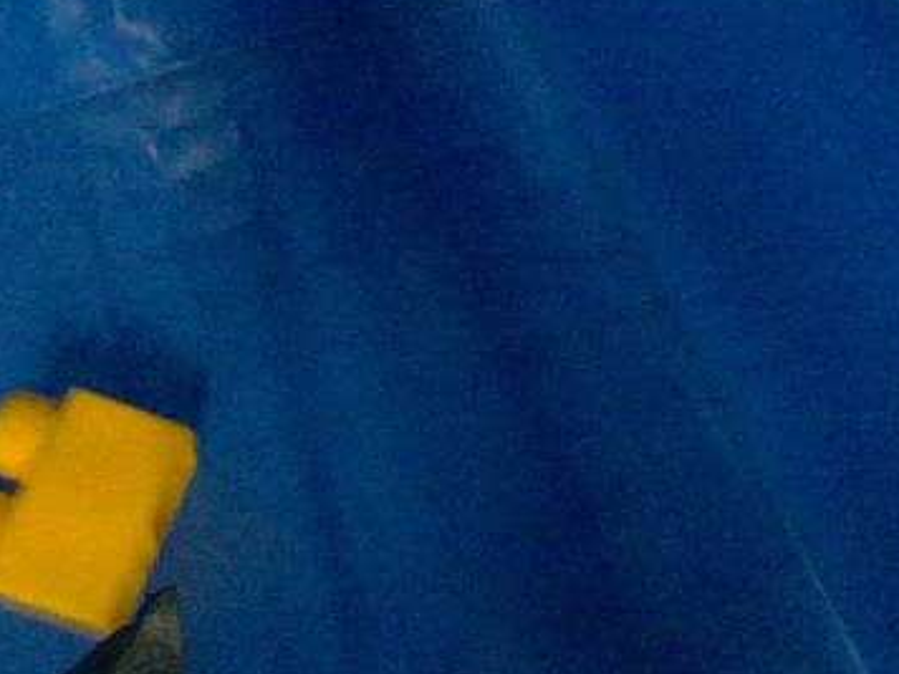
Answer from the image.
the yellow block ahead of fingertips along the tool axis (centimeters) ... 14
lateral correction for the yellow block (centimeters; use signs: + is left) ... 12
